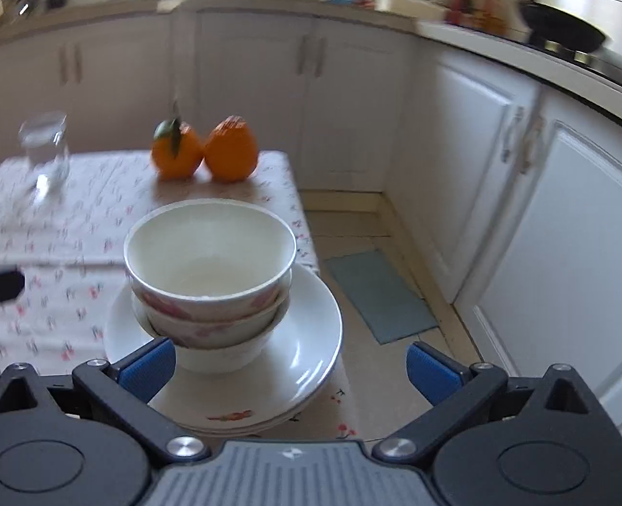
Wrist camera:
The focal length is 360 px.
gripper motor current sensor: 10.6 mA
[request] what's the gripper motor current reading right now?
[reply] the gripper motor current reads 10.6 mA.
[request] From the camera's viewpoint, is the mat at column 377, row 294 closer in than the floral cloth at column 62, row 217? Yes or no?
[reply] no
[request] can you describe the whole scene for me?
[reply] a gripper with blue pads is facing a table with a patterned cloth, where white bowls are stacked on plates. two orange fruits and a clear glass sit further back on the table. white cabinets line the kitchen behind, with a dark pan up on the right and a grey-blue mat on the floor.
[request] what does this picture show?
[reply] it shows a robot gripper in front of a stack of bowls and plates on a table in a kitchen.
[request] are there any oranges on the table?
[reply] yes, there are two orange fruits on the table.
